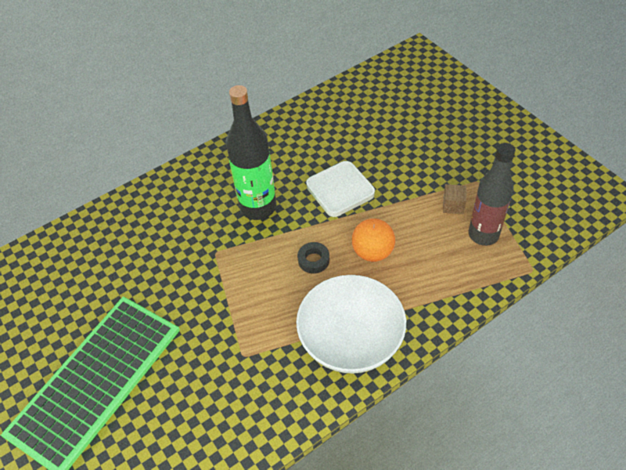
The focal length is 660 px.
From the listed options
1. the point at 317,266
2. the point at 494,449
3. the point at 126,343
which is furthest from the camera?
the point at 494,449

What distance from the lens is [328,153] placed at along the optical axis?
143.4cm

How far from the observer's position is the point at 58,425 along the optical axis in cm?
107.4

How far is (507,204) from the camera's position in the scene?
118.2 centimetres

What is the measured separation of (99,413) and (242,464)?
25.1 cm

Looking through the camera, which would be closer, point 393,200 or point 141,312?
point 141,312

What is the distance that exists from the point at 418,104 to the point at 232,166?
51.0 cm

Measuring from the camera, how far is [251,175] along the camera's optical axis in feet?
4.025

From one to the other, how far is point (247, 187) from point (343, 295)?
275mm

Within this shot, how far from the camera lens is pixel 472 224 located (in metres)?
1.252

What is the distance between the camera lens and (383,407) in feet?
6.628

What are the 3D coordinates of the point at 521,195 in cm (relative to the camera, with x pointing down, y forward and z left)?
(-8.0, 133.9, -42.0)

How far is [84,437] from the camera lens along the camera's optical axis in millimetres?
1063

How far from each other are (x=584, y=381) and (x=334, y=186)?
1171 mm

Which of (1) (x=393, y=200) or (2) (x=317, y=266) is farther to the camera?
(1) (x=393, y=200)

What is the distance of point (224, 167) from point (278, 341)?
439mm

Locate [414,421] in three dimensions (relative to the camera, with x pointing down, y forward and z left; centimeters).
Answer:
(55.7, 199.1, -30.3)

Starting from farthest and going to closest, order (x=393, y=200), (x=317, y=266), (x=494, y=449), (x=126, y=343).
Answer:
(x=494, y=449) > (x=393, y=200) > (x=317, y=266) > (x=126, y=343)

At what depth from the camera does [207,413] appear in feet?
3.585

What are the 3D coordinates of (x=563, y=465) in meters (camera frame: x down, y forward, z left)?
(0.656, 1.893, -0.714)

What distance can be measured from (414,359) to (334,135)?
1.826ft

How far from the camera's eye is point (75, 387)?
1116 millimetres
